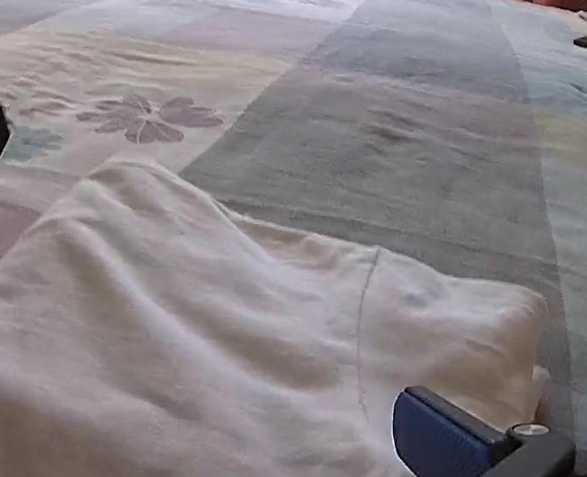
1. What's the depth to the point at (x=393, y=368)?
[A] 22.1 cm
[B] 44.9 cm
A
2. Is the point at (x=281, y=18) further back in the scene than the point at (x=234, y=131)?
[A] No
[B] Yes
B
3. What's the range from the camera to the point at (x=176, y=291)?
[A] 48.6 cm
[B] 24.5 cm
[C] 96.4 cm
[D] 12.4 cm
B
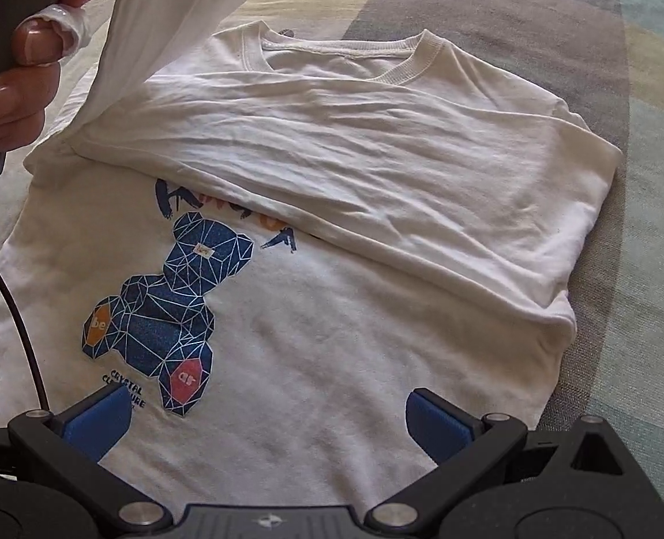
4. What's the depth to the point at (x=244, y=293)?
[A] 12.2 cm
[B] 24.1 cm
B
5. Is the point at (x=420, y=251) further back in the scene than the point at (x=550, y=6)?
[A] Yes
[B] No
B
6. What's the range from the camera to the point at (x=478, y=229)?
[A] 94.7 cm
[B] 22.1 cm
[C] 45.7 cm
B
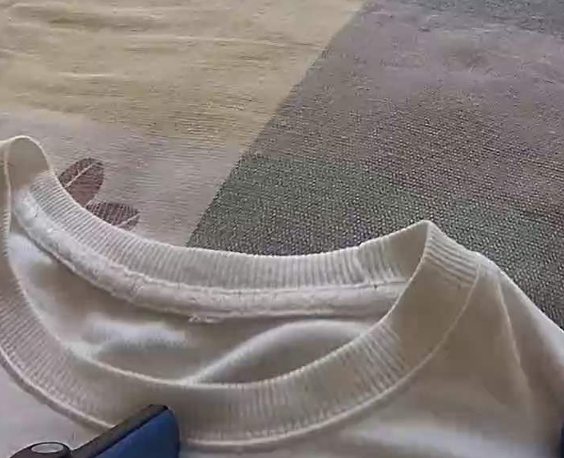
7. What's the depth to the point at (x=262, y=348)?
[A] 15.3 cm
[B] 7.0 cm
A
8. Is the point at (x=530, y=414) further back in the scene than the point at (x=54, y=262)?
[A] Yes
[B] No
B
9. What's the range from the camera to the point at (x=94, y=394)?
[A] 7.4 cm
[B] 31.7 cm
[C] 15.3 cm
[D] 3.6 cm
C
